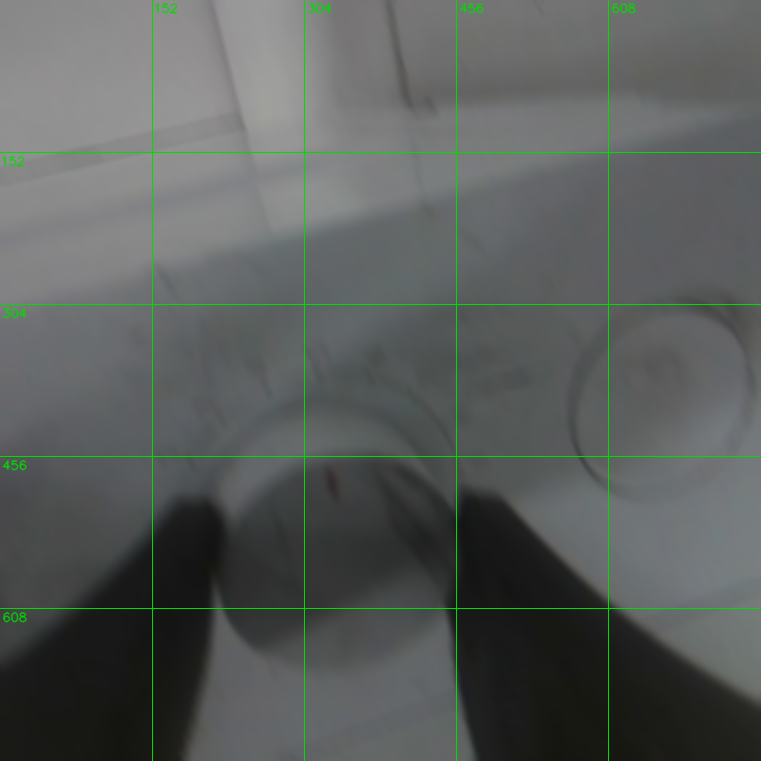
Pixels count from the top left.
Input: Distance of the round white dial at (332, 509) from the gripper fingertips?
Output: Around 1.0 cm to the round white dial at (332, 509).
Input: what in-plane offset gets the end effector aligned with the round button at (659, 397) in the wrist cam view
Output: Shift it 6.0 cm right and 1.3 cm up.
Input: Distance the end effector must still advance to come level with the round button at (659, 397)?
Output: The round button at (659, 397) is 2.9 cm ahead.
